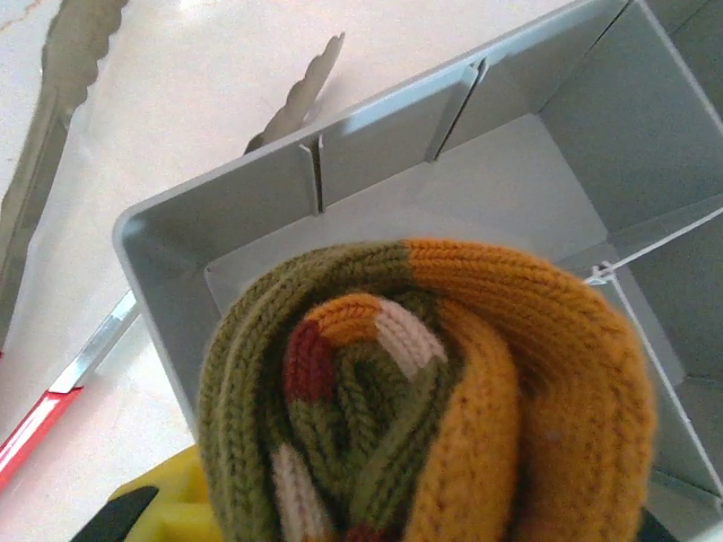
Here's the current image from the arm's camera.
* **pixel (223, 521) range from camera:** 55 millimetres.
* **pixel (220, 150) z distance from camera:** 204 millimetres.
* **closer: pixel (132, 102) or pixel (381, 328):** Pixel (381, 328).
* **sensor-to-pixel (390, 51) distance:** 219 millimetres.
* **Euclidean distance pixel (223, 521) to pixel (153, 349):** 154 millimetres.
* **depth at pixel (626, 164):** 181 millimetres.
